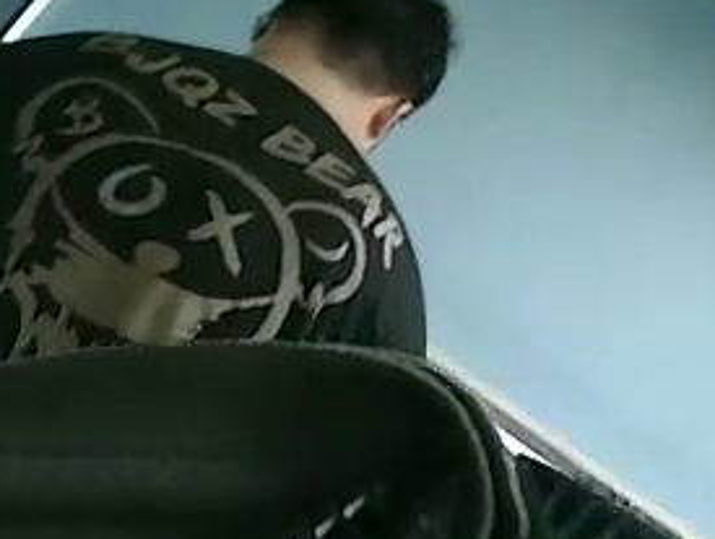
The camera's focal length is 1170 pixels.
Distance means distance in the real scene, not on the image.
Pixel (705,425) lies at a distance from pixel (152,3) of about 4.7 feet.
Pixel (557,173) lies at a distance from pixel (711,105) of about 1.3 feet.
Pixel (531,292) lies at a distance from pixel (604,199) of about 0.9 feet.
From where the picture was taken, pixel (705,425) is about 8.2 feet away.
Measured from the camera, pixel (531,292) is 8.0 feet away.
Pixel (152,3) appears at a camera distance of 7.6 feet.
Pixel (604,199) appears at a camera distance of 8.1 feet.
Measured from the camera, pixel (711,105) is 8.3 feet away.
